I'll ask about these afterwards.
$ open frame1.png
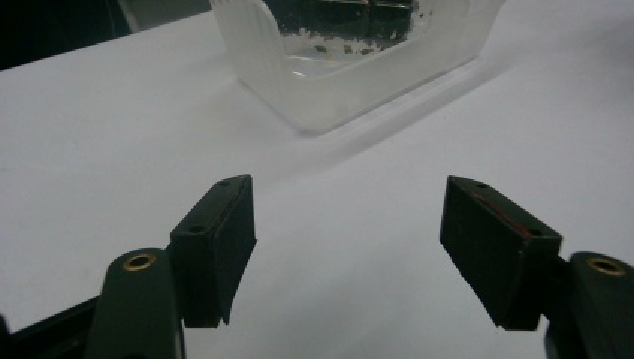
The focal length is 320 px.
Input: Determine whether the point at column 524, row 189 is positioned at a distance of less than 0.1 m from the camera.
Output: no
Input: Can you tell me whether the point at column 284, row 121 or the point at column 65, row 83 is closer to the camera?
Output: point at column 284, row 121
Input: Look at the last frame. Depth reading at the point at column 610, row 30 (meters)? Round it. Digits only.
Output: 0.35
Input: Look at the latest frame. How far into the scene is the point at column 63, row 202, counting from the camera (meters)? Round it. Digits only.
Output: 0.21
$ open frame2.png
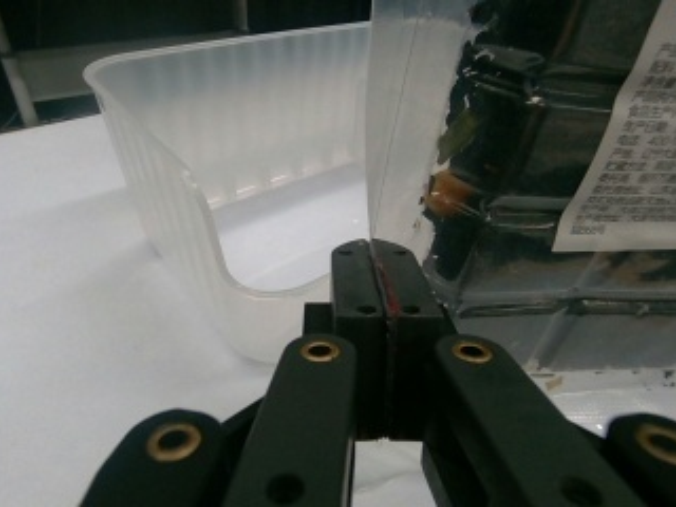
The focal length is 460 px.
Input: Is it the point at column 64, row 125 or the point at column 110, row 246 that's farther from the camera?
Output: point at column 64, row 125
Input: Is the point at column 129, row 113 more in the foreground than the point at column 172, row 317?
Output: yes
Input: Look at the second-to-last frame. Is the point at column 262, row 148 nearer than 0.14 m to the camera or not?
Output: no
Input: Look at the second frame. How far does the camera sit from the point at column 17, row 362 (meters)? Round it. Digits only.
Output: 0.18
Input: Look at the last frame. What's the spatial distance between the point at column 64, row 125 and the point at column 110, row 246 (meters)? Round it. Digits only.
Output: 0.17
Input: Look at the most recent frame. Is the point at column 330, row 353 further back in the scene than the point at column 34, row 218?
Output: no
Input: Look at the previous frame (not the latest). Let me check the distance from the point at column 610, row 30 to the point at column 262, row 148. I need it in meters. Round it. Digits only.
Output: 0.40
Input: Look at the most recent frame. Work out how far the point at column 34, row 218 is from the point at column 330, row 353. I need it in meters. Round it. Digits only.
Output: 0.25
